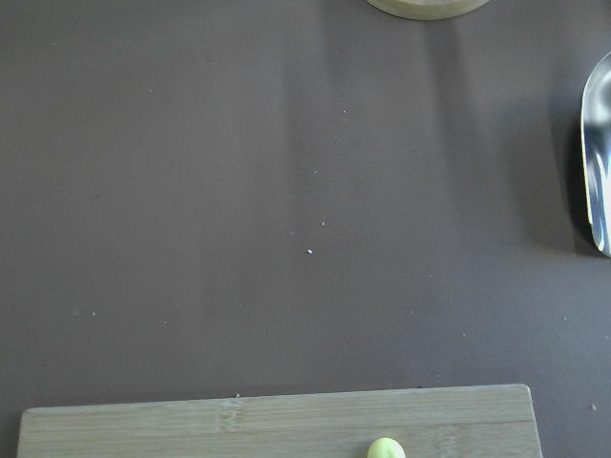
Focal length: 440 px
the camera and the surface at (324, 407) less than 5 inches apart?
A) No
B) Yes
A)

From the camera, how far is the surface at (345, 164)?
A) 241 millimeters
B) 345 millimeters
B)

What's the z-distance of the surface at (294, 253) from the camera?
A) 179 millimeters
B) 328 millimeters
B)

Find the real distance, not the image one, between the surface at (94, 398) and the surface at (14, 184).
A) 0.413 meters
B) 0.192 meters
B)

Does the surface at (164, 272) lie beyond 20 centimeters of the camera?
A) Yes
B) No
A)

